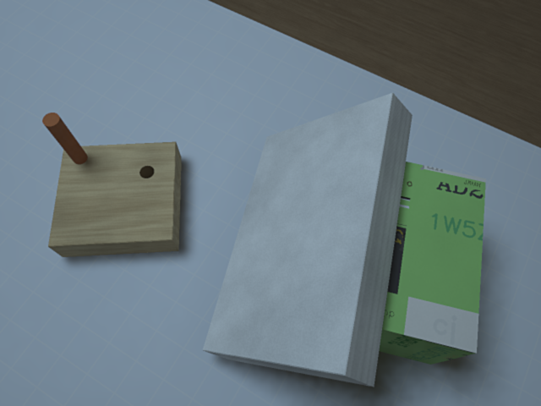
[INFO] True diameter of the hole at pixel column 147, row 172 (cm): 1.1 cm
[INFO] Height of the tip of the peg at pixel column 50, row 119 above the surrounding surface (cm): 4.9 cm
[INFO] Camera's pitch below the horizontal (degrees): 65 degrees
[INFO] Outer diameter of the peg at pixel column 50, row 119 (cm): 1.1 cm
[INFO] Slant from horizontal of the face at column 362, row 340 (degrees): 45 degrees
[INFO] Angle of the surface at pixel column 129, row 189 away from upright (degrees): 90 degrees
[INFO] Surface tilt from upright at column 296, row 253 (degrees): 45 degrees
